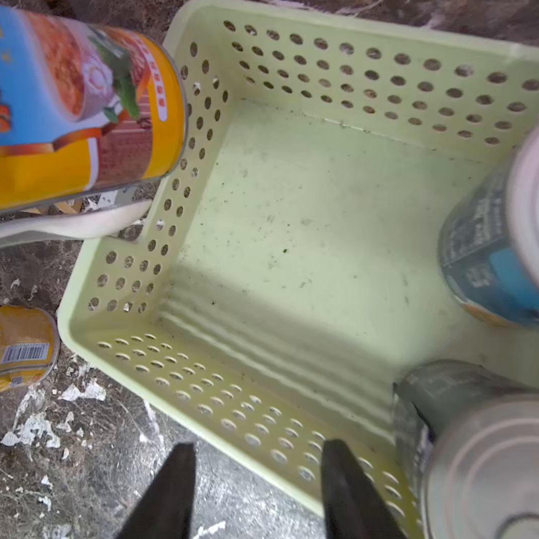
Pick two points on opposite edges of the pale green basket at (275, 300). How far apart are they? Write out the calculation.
Actual size ≈ 21.1 cm
Edges: (311, 508), (465, 36)
Apparent size = √((465 - 311)² + (508 - 36)²) = 496 px
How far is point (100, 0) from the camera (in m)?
0.343
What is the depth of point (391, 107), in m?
0.212
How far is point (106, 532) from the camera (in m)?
0.272
